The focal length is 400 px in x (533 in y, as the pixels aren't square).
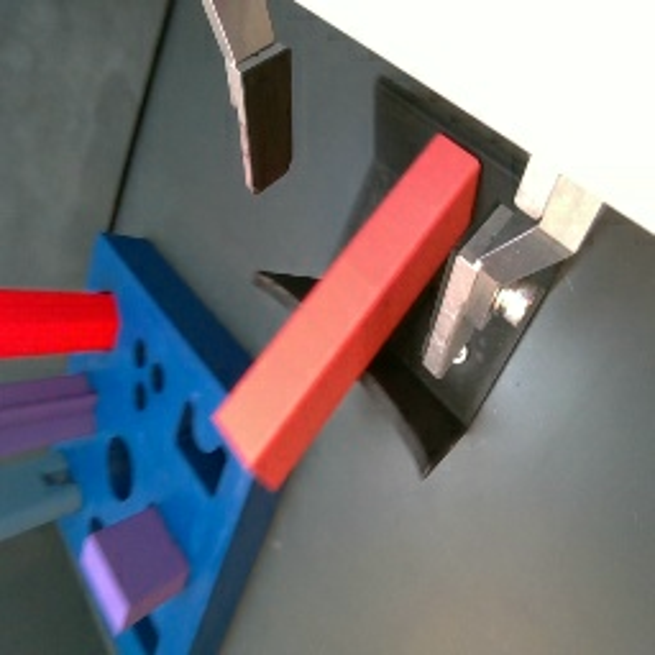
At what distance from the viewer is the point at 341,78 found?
10.90 inches

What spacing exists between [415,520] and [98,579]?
0.712 ft

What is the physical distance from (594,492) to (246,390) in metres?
0.180

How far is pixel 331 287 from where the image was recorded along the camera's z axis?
18.1cm

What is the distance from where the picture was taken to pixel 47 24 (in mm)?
352

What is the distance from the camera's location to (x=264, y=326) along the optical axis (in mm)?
319

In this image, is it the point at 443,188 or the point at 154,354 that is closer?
the point at 443,188

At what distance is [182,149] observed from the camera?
36.8 centimetres

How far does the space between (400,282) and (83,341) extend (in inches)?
10.54

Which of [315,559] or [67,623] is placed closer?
[315,559]

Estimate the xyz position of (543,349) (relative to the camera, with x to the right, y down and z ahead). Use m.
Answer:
(0.120, 0.008, 0.214)

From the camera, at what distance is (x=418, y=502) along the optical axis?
25.3 centimetres

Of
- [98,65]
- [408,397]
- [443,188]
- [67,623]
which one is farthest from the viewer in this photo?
[67,623]

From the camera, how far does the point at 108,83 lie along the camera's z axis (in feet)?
1.237

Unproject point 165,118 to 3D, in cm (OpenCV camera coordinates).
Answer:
(-14.8, -15.2, 38.1)

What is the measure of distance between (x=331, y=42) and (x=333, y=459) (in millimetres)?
222

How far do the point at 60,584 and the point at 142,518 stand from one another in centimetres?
26.8

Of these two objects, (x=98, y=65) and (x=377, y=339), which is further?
(x=98, y=65)

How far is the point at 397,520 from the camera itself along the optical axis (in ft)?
0.855

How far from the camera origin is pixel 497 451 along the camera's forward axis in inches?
8.94

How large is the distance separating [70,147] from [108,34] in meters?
0.090

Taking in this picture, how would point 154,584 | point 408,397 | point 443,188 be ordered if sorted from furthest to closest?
point 154,584
point 408,397
point 443,188

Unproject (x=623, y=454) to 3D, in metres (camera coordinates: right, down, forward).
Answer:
(0.150, 0.046, 0.196)
